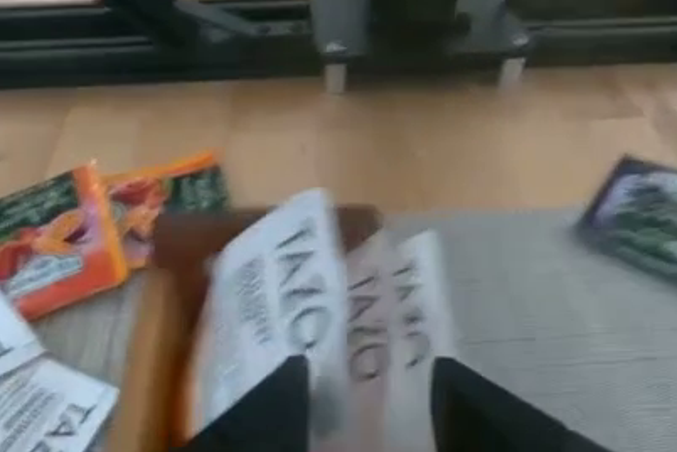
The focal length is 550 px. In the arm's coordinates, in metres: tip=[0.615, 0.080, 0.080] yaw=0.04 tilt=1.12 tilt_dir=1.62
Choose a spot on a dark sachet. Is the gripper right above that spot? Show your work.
Dark sachet: at (671, 215)
Spot straight below the gripper: (370, 415)
Offset right in the picture: about 0.151 m
Offset up in the picture: about 0.139 m
Picture right, in the arm's axes = (cos(yaw), sin(yaw)) = (cos(0.04), sin(0.04)) = (0.999, 0.040)
Picture up, in the arm's axes = (-sin(yaw), cos(yaw)) = (-0.040, 0.999)
Move = offset right * picture right + offset up * picture up = 0.151 * (0.999, 0.040) + 0.139 * (-0.040, 0.999) = (0.145, 0.145) m
Goal = tip + move = (0.615, 0.080) + (0.145, 0.145) = (0.760, 0.225) m
Distance to move = sqrt(0.145^2 + 0.145^2) = 0.205 m
Lined up (within 0.02 m)? 0.205 >= 0.02, so no
